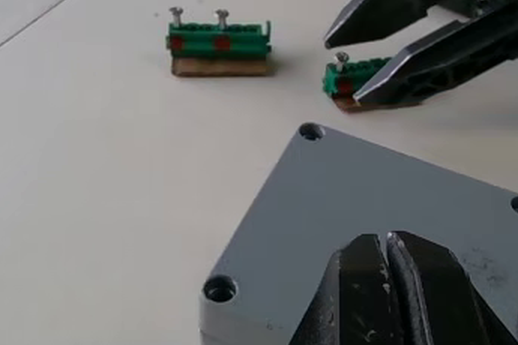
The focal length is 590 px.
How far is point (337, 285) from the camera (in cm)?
7.4
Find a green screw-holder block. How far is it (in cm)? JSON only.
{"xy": [191, 38], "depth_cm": 27.0}
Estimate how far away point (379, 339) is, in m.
0.065
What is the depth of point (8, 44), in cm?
27.3
